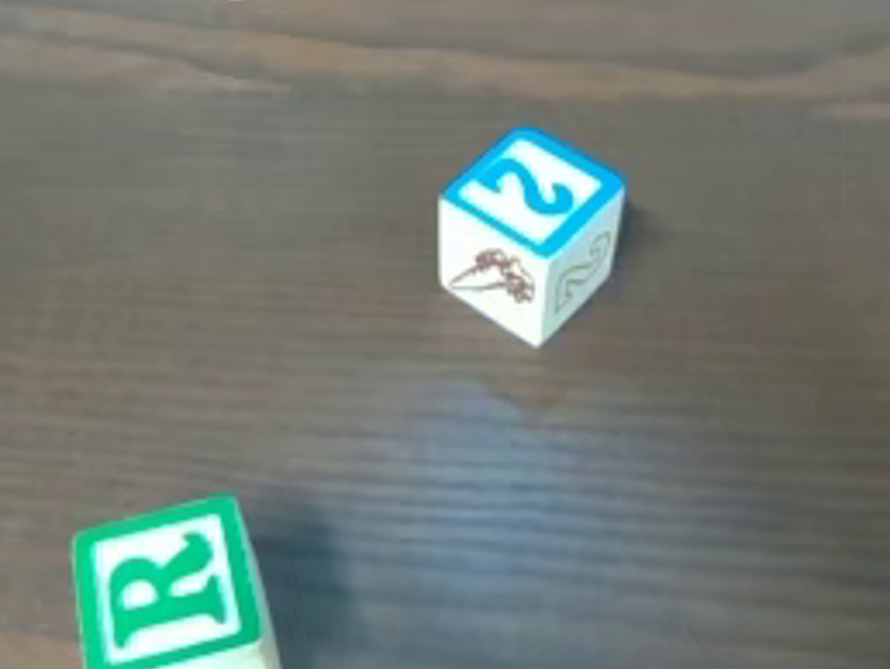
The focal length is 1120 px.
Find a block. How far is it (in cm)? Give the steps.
Location: (174, 615)
Edge pixels: (85, 644), (262, 598)
Span in pixels = √((262 - 85)² + (644 - 598)²) = 183 px
Real span ≈ 3.0 cm
Distance = focal length × real span / span in pixels = 1120 × 3.0 / 183 = 18.4 cm
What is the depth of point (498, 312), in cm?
25.2
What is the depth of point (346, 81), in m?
0.309
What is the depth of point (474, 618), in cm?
21.7
